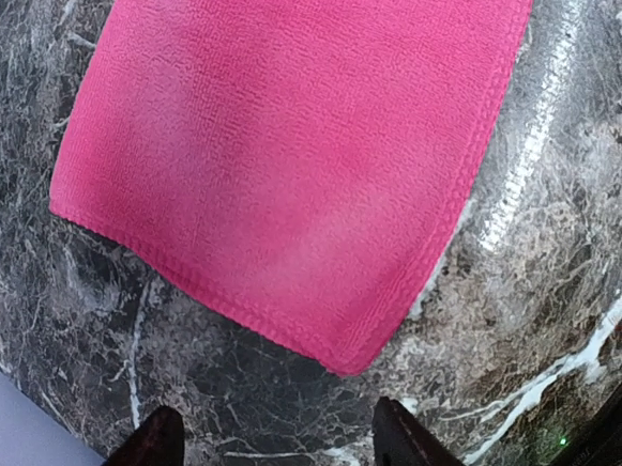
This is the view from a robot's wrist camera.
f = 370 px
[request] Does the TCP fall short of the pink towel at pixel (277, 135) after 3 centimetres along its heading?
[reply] yes
